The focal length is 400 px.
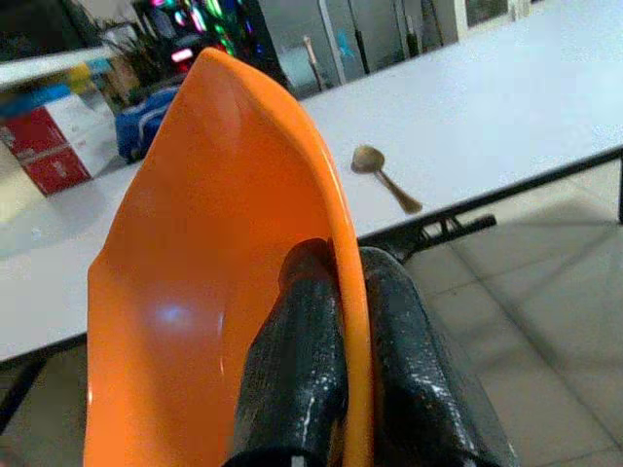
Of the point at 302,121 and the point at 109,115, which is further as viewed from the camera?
the point at 109,115

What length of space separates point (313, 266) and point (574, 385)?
100.9cm

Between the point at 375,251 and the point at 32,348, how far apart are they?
0.42 meters

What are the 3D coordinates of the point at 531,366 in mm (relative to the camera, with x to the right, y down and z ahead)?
(507, 317, 896)

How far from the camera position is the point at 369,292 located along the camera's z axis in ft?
0.23

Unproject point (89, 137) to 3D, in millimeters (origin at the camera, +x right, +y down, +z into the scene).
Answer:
(-614, -252, 1090)

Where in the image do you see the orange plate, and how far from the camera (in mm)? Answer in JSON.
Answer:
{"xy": [204, 291], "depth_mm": 191}

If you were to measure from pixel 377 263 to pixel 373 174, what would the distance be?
37.6 cm

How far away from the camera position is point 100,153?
1.12 metres

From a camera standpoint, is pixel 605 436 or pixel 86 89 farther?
pixel 86 89

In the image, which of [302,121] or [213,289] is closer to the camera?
[302,121]

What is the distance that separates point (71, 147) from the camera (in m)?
1.01

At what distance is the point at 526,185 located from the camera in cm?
32.7

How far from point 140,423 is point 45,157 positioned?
1.06m

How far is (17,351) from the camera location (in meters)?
0.38

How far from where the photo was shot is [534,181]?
1.069 feet

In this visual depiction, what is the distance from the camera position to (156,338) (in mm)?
197

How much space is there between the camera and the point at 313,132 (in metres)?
0.08
